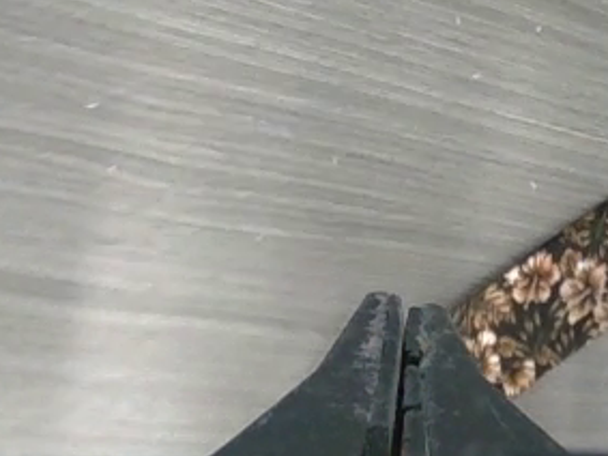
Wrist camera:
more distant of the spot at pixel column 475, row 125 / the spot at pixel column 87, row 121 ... the spot at pixel column 475, row 125
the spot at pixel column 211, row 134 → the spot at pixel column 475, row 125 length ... 0.12 m
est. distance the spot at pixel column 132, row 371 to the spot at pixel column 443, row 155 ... 0.15 m
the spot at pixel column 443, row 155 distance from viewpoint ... 0.38 m
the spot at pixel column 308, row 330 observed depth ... 0.35 m
